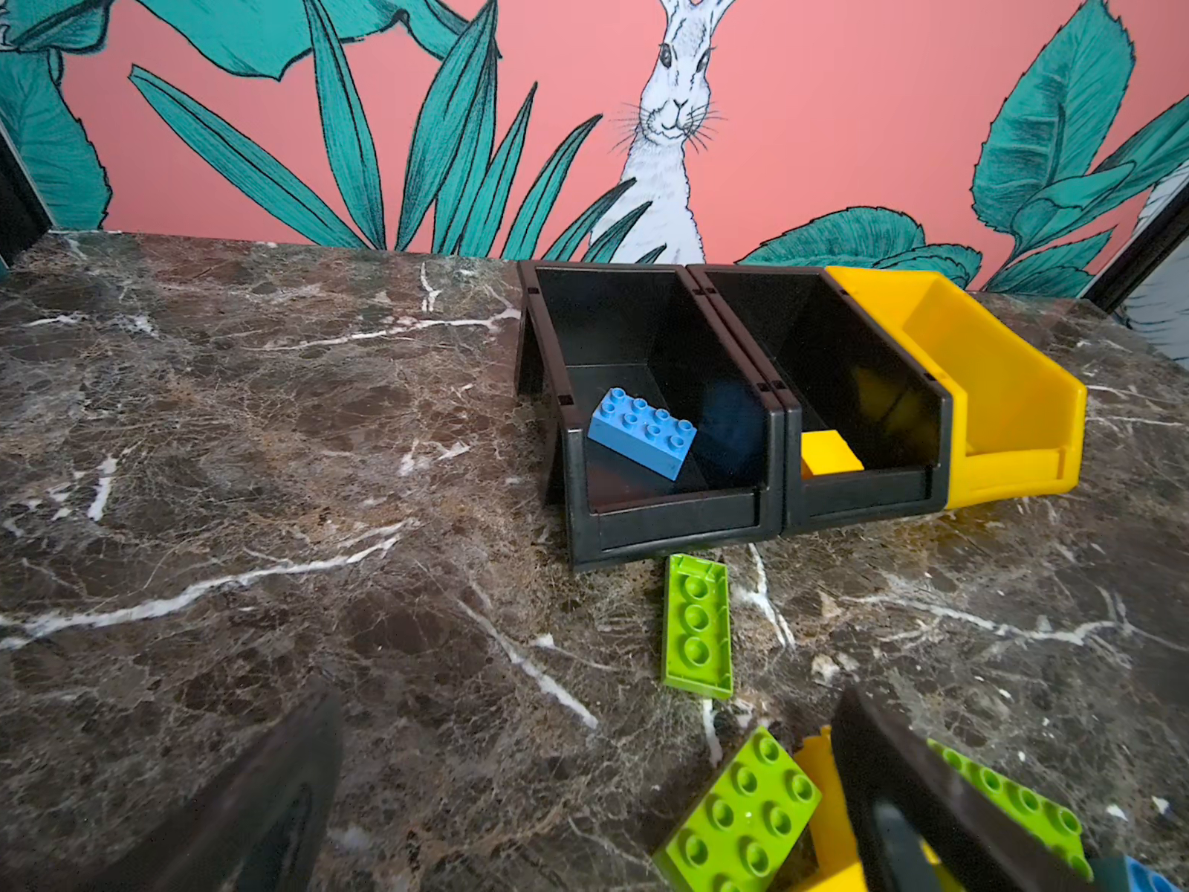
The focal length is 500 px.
need width of the green lego at (697, 667)
Give it in cm. Format: JSON
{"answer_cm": 3.3}
Looking at this picture, how long is the green lego at (697, 667)? Give it in cm. Format: JSON
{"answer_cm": 6.6}
Not the pixel distance, the real one: how far is the green lego at (697, 667) from the green brick at (1054, 819)? Give it in cm. Format: JSON
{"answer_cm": 16.1}
Identify whichever of the outer black bin at (618, 326) and the green brick at (1054, 819) lies farther from the camera. Format: JSON
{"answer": "outer black bin"}
